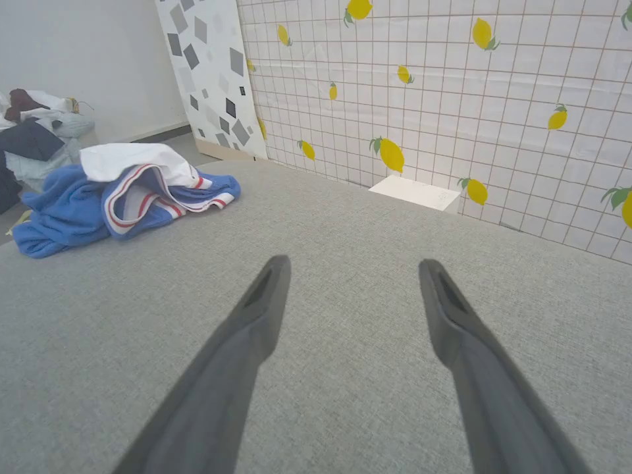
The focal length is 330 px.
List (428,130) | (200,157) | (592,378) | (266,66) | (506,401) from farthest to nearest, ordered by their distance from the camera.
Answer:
(200,157) → (266,66) → (428,130) → (592,378) → (506,401)

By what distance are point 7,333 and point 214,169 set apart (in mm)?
348

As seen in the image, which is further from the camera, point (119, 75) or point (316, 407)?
point (119, 75)

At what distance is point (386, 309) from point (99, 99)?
1.933 metres

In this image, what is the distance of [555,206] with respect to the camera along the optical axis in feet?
2.208

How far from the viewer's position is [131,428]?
18.4cm

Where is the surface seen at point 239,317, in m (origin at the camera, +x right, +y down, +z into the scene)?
(-0.019, 0.020, 0.084)

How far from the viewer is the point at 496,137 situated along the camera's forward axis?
2.278 ft

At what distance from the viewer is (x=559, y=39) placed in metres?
0.539

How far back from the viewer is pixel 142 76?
172.7 cm

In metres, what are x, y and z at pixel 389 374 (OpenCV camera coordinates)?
(0.044, 0.081, 0.188)

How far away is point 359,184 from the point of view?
3.407ft

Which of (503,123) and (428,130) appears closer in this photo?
(503,123)

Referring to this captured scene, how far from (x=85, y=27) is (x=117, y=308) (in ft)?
5.940

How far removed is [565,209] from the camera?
2.167 feet

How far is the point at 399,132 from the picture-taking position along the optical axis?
855 mm

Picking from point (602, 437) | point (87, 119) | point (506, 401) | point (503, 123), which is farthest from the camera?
point (87, 119)

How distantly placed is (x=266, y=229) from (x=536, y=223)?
2.255 ft

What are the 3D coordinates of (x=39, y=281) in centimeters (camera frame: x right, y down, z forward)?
(-25.2, 4.1, 31.2)

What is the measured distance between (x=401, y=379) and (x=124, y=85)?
1999mm

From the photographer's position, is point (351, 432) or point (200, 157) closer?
point (351, 432)

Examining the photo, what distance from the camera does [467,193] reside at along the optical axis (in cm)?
80.4

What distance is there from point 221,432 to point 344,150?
1.006 metres
